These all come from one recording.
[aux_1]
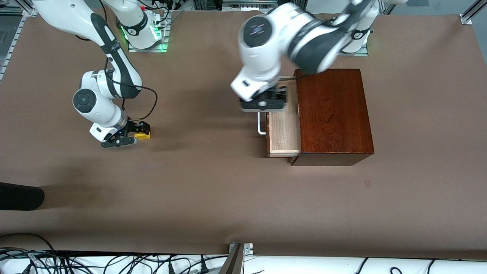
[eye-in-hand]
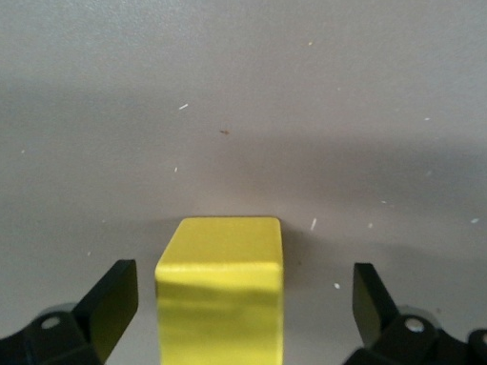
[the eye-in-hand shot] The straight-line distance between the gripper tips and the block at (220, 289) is 2.4 cm.
